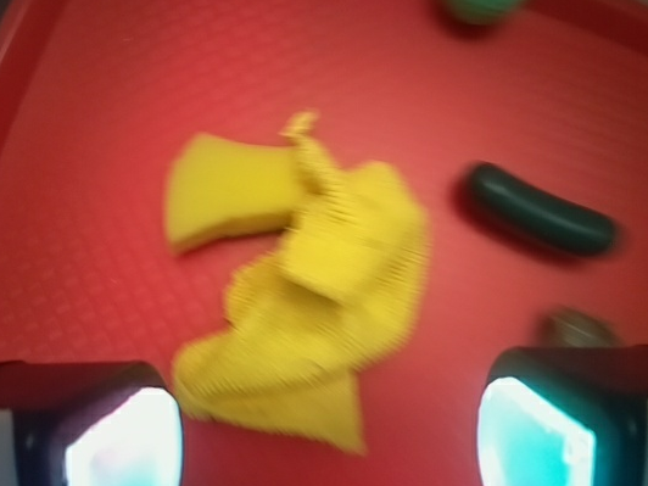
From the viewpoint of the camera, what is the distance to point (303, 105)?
18.6cm

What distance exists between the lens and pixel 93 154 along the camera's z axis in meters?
0.176

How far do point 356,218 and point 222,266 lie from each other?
73 millimetres

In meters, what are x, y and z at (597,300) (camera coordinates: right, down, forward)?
(0.127, 0.027, 0.183)

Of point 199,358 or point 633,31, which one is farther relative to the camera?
point 633,31

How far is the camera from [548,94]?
0.644 ft

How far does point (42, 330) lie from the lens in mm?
163

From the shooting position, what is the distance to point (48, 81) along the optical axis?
17.9cm

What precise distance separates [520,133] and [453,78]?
4.2 centimetres

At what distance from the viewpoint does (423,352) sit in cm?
17.3

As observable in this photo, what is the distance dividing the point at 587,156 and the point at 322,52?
0.457 ft

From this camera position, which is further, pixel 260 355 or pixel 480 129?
pixel 480 129

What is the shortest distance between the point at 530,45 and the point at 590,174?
0.072m

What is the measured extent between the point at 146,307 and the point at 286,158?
0.086 m

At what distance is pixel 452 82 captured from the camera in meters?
0.194

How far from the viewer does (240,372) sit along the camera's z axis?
0.137 m

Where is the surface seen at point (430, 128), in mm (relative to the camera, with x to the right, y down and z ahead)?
(50, -54, 189)

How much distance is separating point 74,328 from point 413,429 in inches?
5.93

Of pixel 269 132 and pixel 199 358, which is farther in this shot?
pixel 269 132

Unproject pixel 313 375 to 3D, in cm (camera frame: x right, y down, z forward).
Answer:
(-0.4, 4.7, 14.1)

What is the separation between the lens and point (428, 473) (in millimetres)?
166
